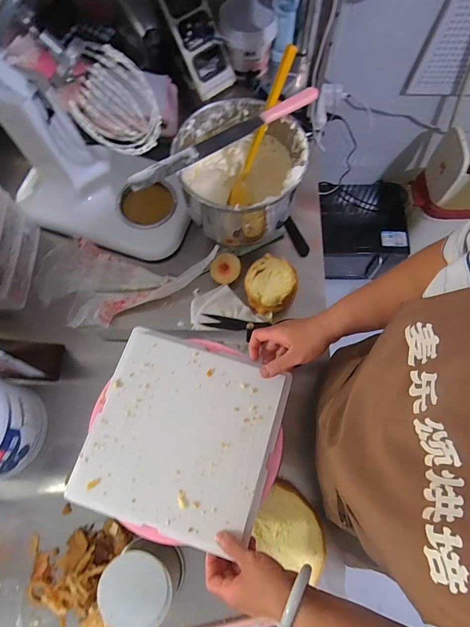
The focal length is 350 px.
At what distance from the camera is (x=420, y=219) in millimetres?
1246

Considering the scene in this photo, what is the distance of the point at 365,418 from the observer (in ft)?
1.13

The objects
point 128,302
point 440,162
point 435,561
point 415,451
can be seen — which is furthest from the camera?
point 440,162

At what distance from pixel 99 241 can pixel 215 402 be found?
0.45 m

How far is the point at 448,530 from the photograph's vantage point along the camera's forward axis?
0.25 meters

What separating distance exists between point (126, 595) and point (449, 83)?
54.74 inches

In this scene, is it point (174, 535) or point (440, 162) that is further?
point (440, 162)

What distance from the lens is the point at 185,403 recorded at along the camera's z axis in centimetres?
52.5

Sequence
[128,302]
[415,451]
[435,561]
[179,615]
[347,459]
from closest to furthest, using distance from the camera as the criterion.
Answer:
[435,561] → [415,451] → [347,459] → [179,615] → [128,302]

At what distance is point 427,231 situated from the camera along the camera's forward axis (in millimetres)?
1265

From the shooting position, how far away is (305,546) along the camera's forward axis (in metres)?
0.55

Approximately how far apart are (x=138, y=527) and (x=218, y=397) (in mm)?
211

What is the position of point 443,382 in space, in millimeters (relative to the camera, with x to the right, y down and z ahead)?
(169, 57, 281)

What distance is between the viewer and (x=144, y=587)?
1.587 ft

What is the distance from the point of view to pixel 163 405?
524mm

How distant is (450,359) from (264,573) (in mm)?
326

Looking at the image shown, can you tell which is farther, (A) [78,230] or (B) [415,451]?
(A) [78,230]

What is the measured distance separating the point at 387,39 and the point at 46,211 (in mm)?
933

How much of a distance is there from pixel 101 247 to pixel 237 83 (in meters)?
0.54

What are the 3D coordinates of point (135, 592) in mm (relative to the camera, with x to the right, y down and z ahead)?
(-139, 393, 480)

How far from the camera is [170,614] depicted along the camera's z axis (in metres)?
0.54

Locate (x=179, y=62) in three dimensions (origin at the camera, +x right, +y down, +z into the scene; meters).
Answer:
(-0.133, -0.598, 0.866)

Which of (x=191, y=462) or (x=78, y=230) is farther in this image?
(x=78, y=230)
